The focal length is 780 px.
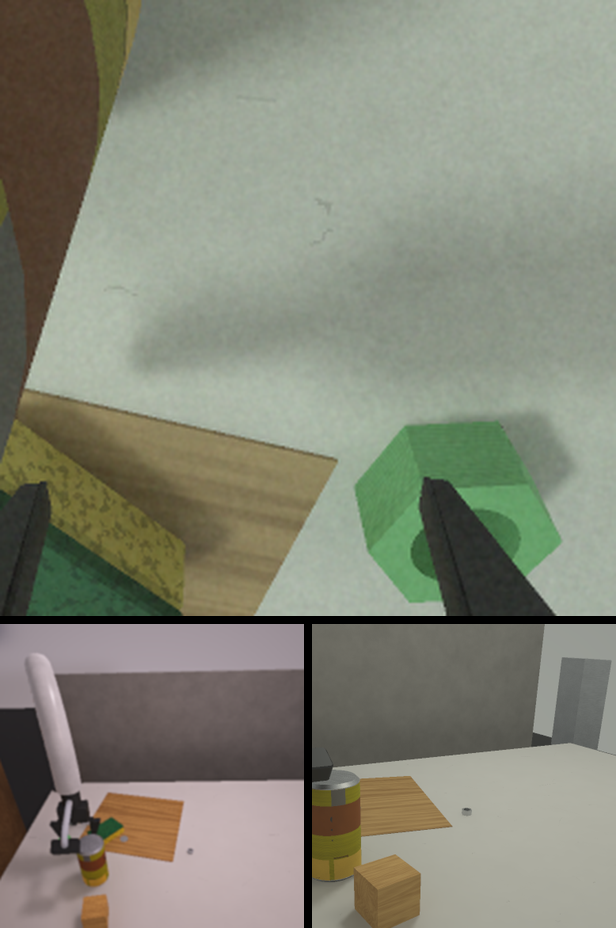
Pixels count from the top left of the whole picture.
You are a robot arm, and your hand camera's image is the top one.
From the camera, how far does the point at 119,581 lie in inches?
6.61

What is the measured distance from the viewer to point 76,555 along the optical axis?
0.528 feet

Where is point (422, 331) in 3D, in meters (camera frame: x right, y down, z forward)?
(0.025, 0.005, 0.171)

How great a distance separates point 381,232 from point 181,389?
0.187 ft

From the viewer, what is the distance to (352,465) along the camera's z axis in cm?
19.2

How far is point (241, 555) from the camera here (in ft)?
0.67

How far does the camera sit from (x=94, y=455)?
0.591 feet

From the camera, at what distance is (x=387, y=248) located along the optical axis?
0.521 ft

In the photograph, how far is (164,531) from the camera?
0.631 feet

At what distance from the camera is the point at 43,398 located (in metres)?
0.17

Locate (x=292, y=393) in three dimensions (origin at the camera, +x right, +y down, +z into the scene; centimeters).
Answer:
(-0.4, 2.0, 17.7)

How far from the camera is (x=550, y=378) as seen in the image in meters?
0.18

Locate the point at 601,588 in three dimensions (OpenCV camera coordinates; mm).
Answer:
(82, 79, 228)
